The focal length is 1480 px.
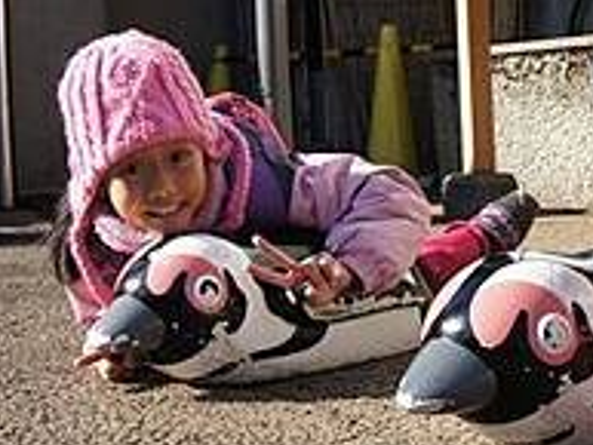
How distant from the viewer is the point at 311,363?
7.64ft

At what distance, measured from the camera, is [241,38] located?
6953 mm

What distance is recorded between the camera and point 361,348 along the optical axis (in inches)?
94.4

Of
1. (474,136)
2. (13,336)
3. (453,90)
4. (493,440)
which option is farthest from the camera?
(453,90)

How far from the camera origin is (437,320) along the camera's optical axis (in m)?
1.62

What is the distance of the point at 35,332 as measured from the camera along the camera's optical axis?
3023 millimetres

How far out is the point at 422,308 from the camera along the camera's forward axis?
2.47 m

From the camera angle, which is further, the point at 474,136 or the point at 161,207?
the point at 474,136

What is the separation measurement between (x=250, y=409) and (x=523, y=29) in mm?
3710

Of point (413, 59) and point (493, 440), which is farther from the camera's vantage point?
point (413, 59)

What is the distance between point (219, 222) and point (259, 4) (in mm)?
2513

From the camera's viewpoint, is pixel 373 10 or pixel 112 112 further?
pixel 373 10

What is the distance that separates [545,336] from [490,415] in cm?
10

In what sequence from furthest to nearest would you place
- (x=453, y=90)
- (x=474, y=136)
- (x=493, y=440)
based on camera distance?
(x=453, y=90)
(x=474, y=136)
(x=493, y=440)

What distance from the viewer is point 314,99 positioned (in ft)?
22.1

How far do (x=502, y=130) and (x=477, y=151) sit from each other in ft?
1.47

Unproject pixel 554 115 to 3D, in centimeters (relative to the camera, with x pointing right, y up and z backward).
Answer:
(81, 34, -463)

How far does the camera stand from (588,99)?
452 cm

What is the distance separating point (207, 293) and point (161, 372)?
268 millimetres

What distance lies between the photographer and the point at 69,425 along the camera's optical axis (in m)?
2.12

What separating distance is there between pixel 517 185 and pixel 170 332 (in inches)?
95.7

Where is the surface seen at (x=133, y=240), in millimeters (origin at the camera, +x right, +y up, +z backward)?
(-254, -29, -2428)

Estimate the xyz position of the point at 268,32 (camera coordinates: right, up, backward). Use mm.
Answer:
(-85, 605, -4756)
